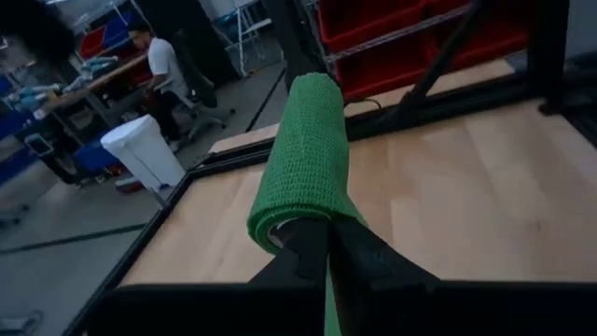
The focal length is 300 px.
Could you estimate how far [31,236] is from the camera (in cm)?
313.0

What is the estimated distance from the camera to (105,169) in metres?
3.050

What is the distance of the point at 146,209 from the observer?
256.9 cm

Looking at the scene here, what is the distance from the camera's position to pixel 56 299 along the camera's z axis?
2.020 metres

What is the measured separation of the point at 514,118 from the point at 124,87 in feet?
13.009

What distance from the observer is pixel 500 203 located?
35.9cm

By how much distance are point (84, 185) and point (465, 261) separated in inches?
176.03

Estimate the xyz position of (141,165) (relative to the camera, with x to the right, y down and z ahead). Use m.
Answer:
(-1.368, -0.043, 2.582)

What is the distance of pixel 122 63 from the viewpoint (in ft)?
11.195

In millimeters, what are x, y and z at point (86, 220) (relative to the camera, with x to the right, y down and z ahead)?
(-2070, 484, 2890)

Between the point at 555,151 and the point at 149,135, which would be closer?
the point at 555,151

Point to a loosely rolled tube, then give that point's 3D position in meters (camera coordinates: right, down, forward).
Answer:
[303, 159], at (0.001, -0.004, 0.113)

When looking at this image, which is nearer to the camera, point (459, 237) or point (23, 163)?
point (459, 237)

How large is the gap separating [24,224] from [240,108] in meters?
2.850

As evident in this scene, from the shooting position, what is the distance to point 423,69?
1.733m

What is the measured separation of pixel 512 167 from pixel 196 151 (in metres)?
3.033

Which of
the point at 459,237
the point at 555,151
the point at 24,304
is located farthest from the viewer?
the point at 24,304

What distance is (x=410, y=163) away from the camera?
1.587ft
